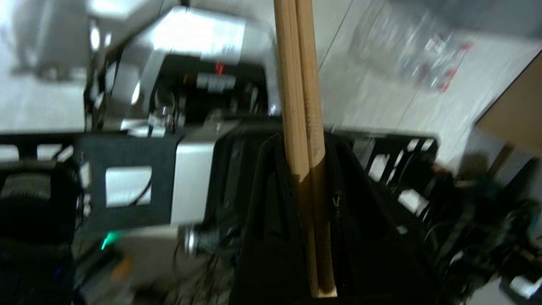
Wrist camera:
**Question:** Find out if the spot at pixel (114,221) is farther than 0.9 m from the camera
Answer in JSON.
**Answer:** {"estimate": false}

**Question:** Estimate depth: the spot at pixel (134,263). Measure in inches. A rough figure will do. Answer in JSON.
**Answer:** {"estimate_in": 44}

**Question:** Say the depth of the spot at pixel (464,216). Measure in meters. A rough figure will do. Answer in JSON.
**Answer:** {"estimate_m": 0.51}

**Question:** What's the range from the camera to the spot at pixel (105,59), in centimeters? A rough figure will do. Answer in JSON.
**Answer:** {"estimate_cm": 89}

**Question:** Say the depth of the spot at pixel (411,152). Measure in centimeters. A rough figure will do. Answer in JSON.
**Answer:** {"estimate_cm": 60}

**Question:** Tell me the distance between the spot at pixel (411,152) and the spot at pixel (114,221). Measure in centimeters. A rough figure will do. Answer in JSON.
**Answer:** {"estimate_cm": 52}

